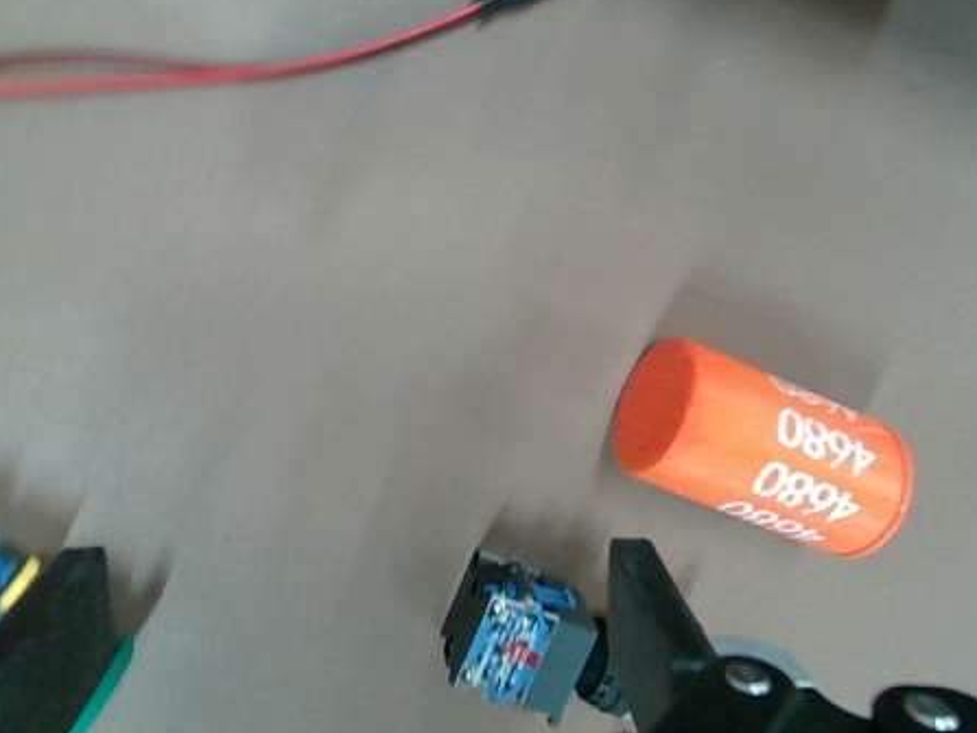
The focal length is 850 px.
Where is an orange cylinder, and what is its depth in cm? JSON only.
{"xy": [713, 429], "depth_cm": 24.5}
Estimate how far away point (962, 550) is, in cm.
31.2
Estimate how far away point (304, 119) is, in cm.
25.9
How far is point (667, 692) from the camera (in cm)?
11.4
